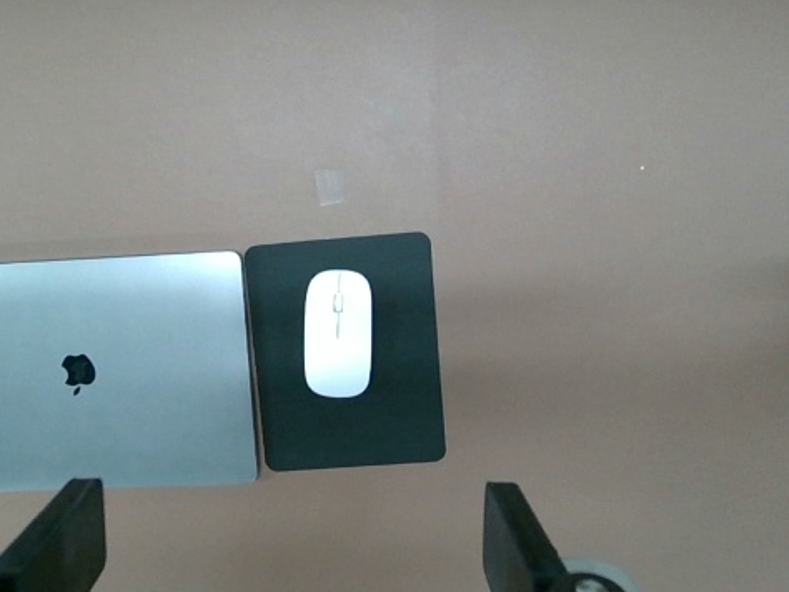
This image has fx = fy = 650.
In this image, is the white mouse narrower than 3 in? Reply YES or NO. -> YES.
Please tell me how long the white mouse is. Give it in inches. -> 4.5
From the camera, how far is the white mouse in inches? -> 22.3
